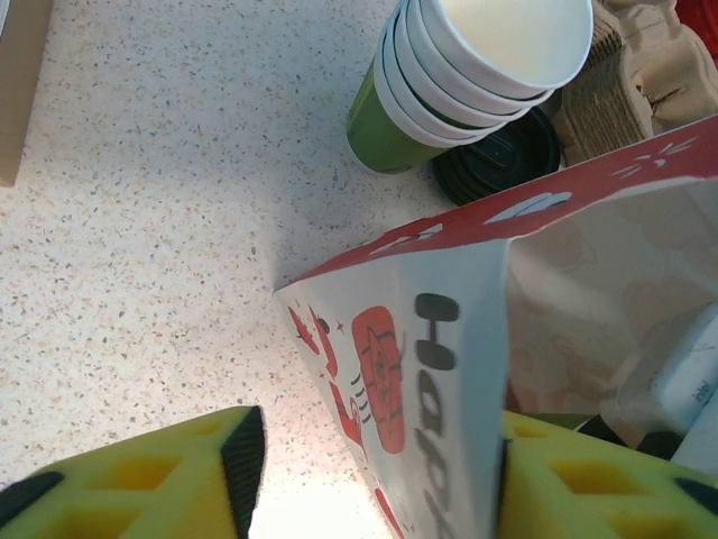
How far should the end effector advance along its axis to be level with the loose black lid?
Approx. 10.9 inches.
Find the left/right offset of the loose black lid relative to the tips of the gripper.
Right 4.1 inches.
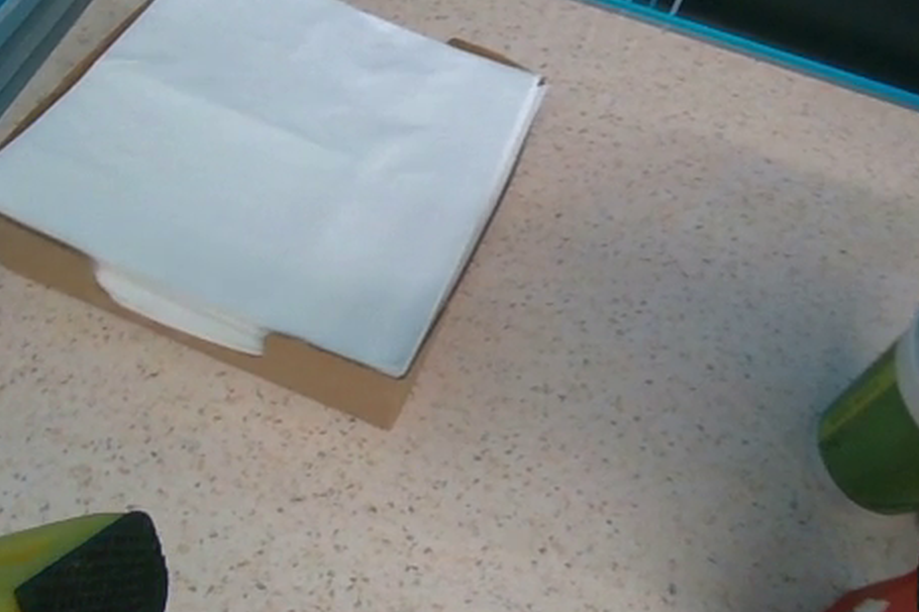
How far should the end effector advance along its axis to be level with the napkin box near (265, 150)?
Approx. 11.4 inches.
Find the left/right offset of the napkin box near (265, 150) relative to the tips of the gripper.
Left 5.2 inches.
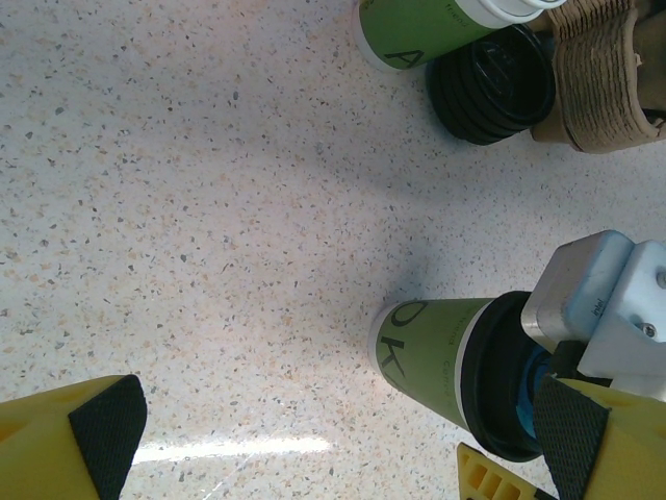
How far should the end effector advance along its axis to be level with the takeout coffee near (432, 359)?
Approx. 4.3 inches.
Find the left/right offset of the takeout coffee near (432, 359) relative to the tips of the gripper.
Right 2.1 inches.
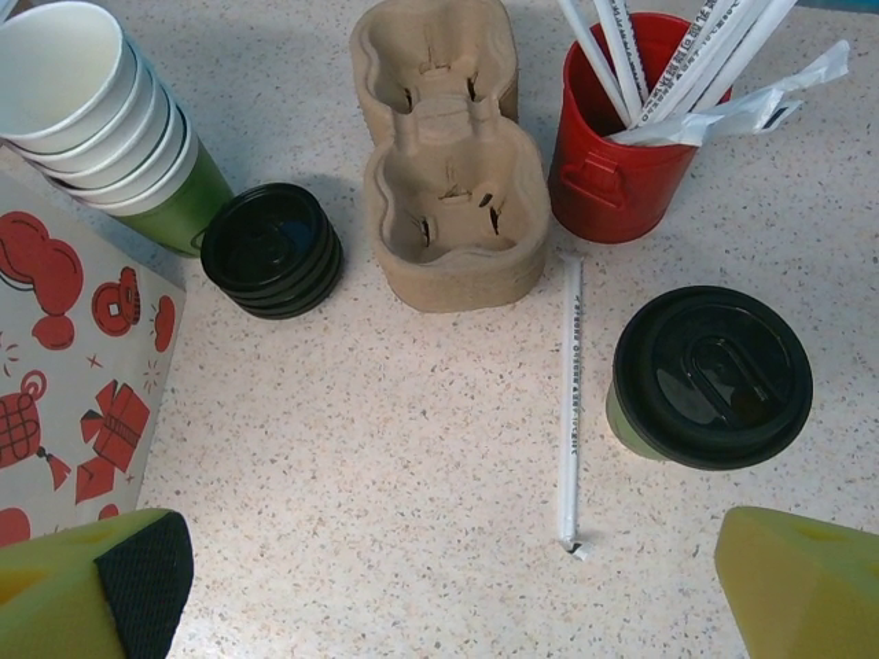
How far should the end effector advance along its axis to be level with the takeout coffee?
Approx. 5.6 inches.
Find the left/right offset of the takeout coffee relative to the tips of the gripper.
Right 4.7 inches.
